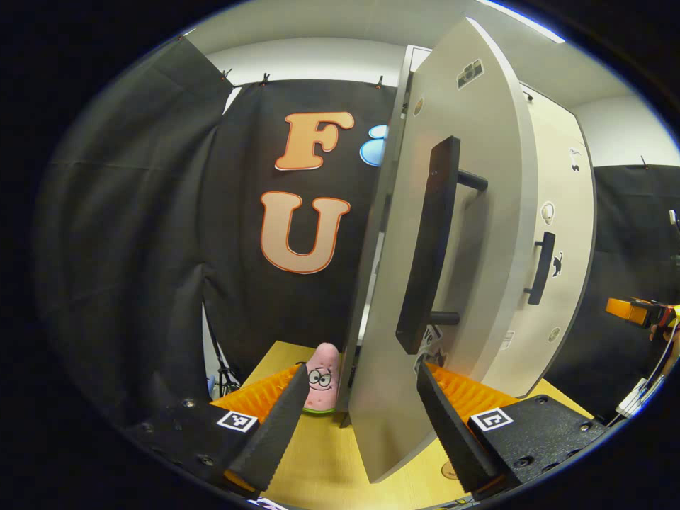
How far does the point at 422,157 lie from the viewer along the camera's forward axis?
22.9 centimetres

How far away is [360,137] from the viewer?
76.3 centimetres

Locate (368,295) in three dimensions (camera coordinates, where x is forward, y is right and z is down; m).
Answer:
(0.357, 0.046, 0.075)

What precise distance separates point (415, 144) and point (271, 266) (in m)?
0.687

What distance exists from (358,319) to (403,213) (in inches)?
8.06

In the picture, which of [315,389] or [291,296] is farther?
[291,296]

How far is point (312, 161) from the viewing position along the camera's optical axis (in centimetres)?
77.4

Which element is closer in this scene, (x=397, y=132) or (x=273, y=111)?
(x=397, y=132)

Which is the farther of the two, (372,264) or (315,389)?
(315,389)

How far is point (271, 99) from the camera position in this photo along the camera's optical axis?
2.526ft

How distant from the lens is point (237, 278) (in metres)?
0.804

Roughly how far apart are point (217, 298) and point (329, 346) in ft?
1.773

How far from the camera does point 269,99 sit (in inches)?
30.32

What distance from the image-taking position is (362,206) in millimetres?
774

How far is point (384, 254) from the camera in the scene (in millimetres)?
328

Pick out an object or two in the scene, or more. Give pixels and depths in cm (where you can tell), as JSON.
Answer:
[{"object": "long black handle", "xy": [428, 247]}, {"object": "wooden table", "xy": [321, 460]}, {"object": "pink star-shaped toy", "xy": [323, 380], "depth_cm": 44.8}]

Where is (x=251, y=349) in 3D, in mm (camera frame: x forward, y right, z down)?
(840, -387, 452)

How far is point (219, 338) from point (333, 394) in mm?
590
